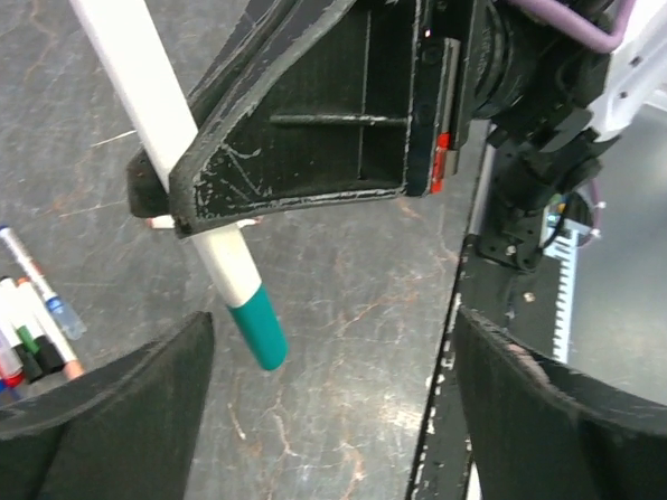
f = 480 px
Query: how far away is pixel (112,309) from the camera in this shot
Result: approximately 0.441 m
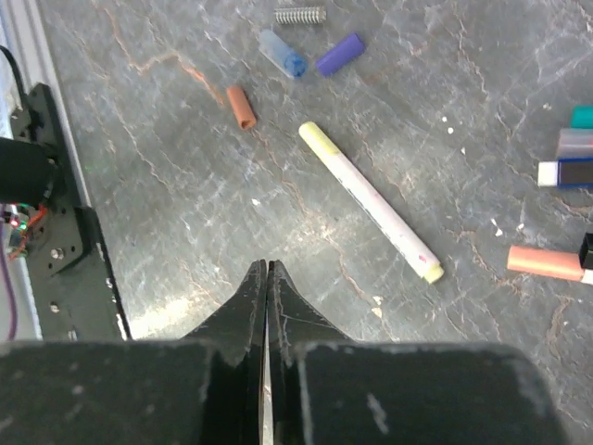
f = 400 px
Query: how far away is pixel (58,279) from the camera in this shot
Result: approximately 0.378 m
